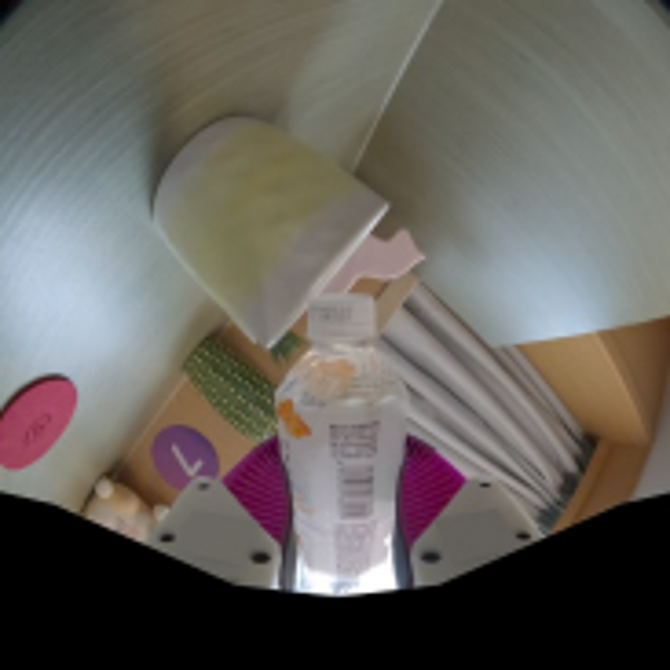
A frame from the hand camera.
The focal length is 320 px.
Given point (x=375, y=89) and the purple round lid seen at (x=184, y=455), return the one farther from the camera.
That's the purple round lid seen at (x=184, y=455).
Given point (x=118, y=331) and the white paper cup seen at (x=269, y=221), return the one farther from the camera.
That's point (x=118, y=331).
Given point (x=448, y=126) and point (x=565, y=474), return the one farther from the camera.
That's point (x=565, y=474).
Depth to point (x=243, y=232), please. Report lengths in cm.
Roughly 11.2 centimetres from the viewpoint.
